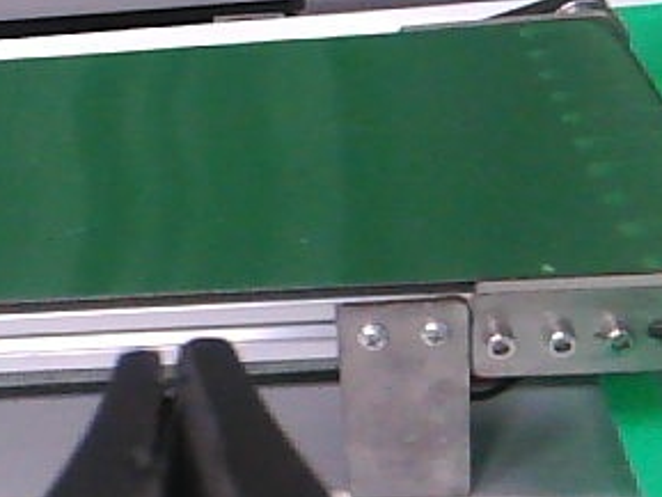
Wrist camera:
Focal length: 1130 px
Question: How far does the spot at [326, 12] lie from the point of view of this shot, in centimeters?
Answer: Close to 61.1 cm.

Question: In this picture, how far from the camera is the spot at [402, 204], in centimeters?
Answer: Maybe 32.8 cm.

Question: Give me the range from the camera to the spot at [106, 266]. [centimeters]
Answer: The camera is 30.7 cm from the spot at [106, 266].

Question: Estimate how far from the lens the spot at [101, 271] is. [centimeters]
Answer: About 30.5 cm.

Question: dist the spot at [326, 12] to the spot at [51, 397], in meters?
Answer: About 0.312 m.

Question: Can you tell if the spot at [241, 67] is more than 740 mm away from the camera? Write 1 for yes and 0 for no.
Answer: 0

